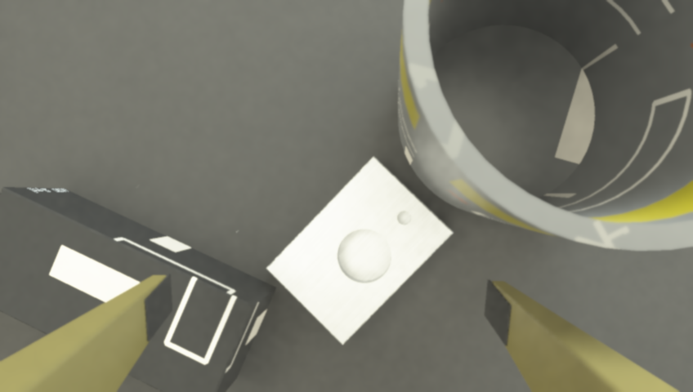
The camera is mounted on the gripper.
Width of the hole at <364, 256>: 23 millimeters
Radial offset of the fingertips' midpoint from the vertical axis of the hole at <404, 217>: 36 millimeters
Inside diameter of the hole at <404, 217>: 6 millimeters
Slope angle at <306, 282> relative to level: 0 degrees
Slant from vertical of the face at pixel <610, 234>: 90 degrees
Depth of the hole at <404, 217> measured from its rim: 3 millimeters
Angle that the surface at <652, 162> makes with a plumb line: 1 degree
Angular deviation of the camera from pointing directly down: 5 degrees
